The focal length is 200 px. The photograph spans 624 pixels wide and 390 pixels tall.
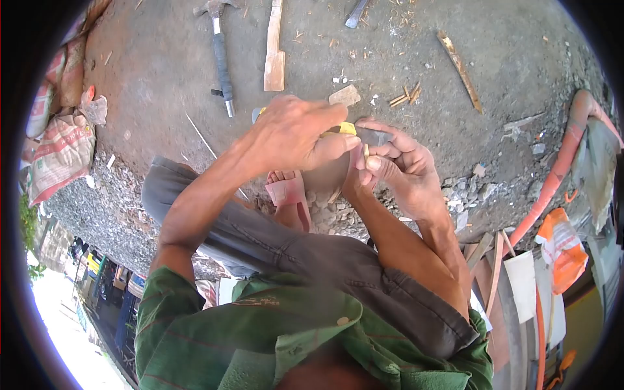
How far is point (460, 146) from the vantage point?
0.441 meters

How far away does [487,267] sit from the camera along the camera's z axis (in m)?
0.811

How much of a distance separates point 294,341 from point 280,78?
412mm

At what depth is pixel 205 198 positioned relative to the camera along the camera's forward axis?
0.738ft

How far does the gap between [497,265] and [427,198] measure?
0.981 metres

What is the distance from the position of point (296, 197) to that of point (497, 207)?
78.8 cm

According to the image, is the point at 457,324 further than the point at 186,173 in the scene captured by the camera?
No

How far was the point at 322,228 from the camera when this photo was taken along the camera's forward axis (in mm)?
706

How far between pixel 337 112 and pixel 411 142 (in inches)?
3.39

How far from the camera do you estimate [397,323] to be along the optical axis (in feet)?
0.588

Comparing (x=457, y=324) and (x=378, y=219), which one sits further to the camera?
(x=378, y=219)

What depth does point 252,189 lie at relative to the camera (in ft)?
1.991

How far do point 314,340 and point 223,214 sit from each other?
0.270 metres

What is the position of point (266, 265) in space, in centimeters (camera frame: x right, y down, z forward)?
(-9.8, 11.2, 31.2)

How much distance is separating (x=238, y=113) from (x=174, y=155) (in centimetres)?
30.6

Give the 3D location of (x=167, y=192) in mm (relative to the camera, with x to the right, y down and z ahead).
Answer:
(-264, -9, 260)

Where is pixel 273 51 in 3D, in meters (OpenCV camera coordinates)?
(-0.096, -0.278, 0.296)

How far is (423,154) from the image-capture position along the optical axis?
19.7 cm

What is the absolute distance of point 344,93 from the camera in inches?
14.59

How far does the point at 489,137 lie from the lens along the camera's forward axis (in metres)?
0.403
